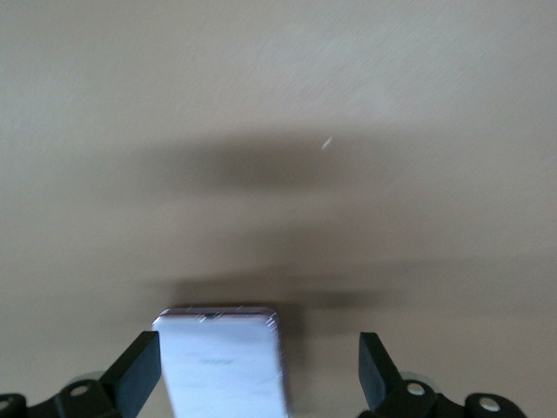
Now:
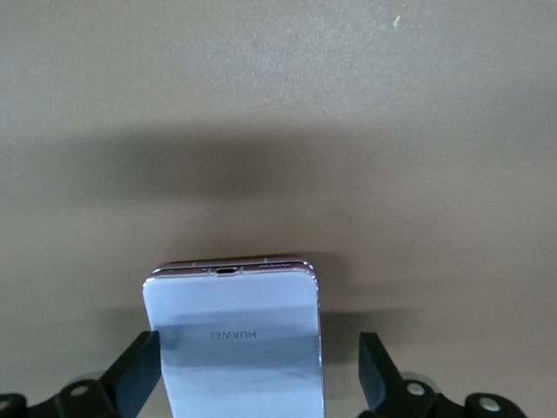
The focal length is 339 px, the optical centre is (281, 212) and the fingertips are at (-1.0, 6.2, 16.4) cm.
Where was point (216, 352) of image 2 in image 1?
[205, 372]
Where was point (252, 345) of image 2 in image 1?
[230, 369]
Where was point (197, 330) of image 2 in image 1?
[190, 356]
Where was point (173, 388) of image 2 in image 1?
[175, 396]
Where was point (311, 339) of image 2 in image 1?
[271, 368]
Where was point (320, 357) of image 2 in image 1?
[280, 381]
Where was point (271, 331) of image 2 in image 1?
[242, 360]
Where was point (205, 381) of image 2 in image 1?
[198, 394]
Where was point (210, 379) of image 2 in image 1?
[201, 392]
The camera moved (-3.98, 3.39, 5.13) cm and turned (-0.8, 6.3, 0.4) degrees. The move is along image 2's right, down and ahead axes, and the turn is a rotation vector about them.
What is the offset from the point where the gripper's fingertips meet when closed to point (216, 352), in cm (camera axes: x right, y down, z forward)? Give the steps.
Match in image 1: (205, 372)
Lens distortion: small
With the camera's turn undone = (205, 372) rotated by (0.8, -6.3, -0.4) degrees = (166, 372)
Parallax in x = 166 - 216 = -50 px
Pixels from centre = 166 - 281 = -115 px
Depth = (focal length * move right - pixels from centre * move ahead) / parallax = (339 * (-3.98) - (-115) * 5.13) / (-50) = (-1349.22 - (-589.95)) / (-50) = -759.27 / (-50) = 15.2 cm
Right of the camera = (x - centre x) * depth / focal length = (216 - 281) * 15.2 / 339 = -2.9 cm
Down from the camera = (y - centre y) * depth / focal length = (352 - 212) * 15.2 / 339 = 6.3 cm
From the fingertips = (right, down, depth) - fingertips = (-2.9, 6.3, 15.2) - (-1.0, 6.2, 16.4) = (-1.9, 0.1, -1.2) cm
Between the fingers? yes
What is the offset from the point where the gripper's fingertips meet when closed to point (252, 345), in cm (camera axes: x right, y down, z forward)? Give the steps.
Match in image 1: (230, 369)
Lens distortion: small
With the camera's turn undone = (230, 369) rotated by (0.8, -6.3, -0.4) degrees = (193, 367)
Parallax in x = 193 - 252 = -59 px
Pixels from centre = 193 - 281 = -88 px
Depth = (focal length * move right - pixels from centre * move ahead) / parallax = (339 * (-3.98) - (-88) * 5.13) / (-59) = (-1349.22 - (-451.44)) / (-59) = -897.78 / (-59) = 15.2 cm
Right of the camera = (x - centre x) * depth / focal length = (252 - 281) * 15.2 / 339 = -1.3 cm
Down from the camera = (y - centre y) * depth / focal length = (345 - 212) * 15.2 / 339 = 6.0 cm
From the fingertips = (right, down, depth) - fingertips = (-1.3, 6.0, 15.2) - (-1.0, 6.2, 16.4) = (-0.3, -0.2, -1.2) cm
Between the fingers? yes
